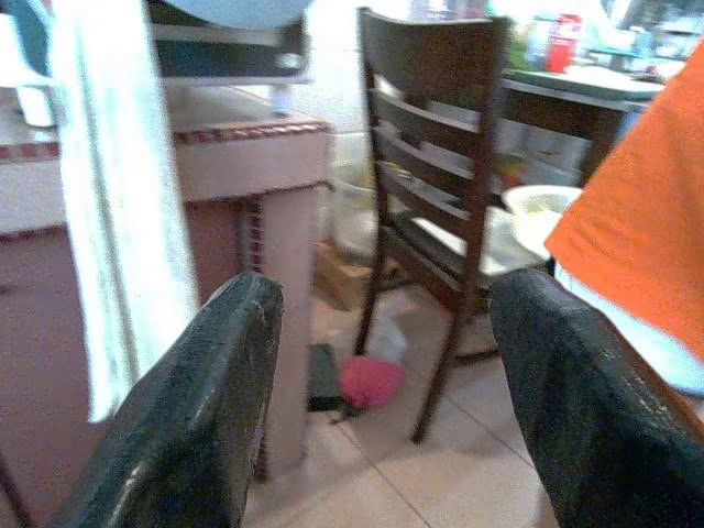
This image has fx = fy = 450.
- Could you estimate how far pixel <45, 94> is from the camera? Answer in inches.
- I'd say 16.5 inches.
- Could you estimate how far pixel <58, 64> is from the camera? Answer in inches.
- I'd say 14.7 inches.
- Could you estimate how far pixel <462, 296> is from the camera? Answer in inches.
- I'd say 32.1 inches.
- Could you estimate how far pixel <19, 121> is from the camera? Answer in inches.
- I'd say 17.9 inches.
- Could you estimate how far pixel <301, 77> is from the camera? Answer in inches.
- I'd say 21.5 inches.
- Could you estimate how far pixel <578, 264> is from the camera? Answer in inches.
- I'd say 19.5 inches.
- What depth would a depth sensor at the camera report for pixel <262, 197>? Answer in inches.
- I'd say 23.0 inches.
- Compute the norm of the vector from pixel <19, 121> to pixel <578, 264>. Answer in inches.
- It comes to 24.3 inches.
